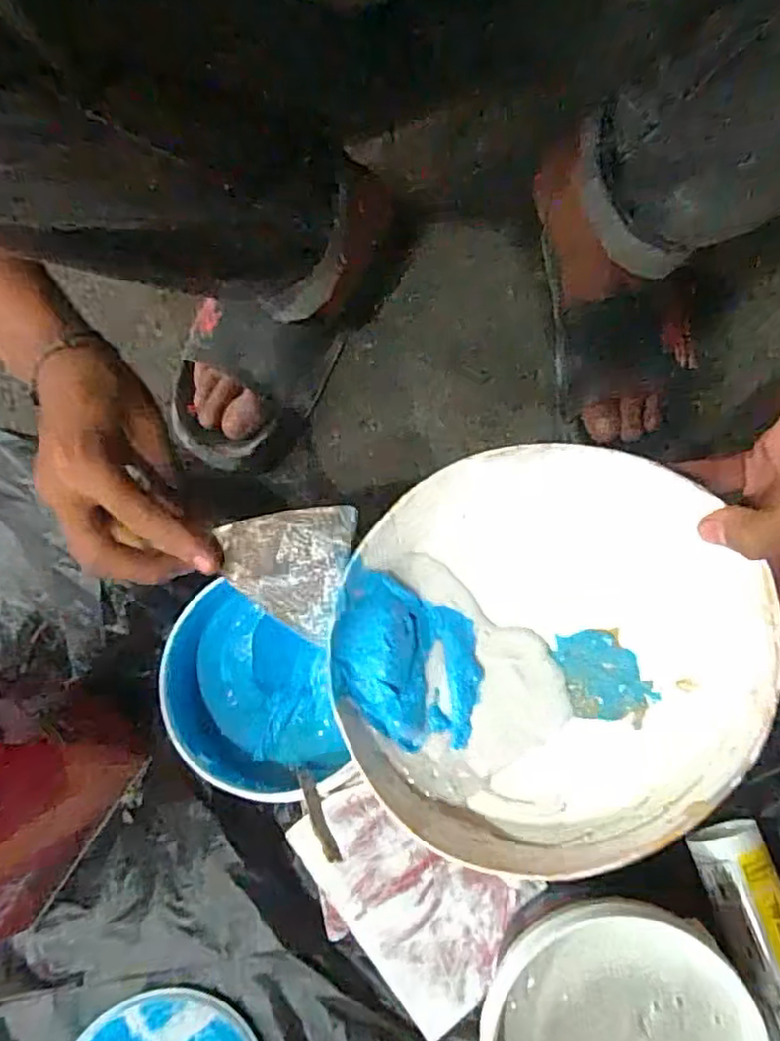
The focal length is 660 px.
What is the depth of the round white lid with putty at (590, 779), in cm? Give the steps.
Edge pixels: (338, 702), (779, 702)
True size ≈ 22.1 cm
Apparent size = 779 - 338 = 441 px
Depth = focal length * true size / apparent size = 660 * 22.1 / 441 = 33.1 cm
